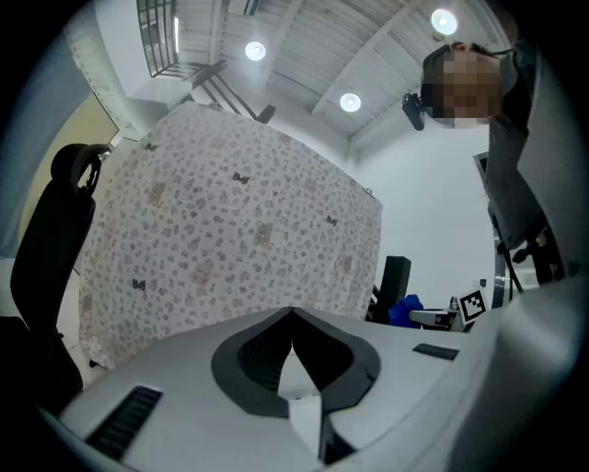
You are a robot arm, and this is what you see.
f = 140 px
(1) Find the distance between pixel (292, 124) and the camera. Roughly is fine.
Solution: Approx. 110 inches.
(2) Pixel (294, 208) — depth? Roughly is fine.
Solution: Approx. 30 inches.
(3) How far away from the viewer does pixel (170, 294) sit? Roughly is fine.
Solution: Approx. 20 inches.
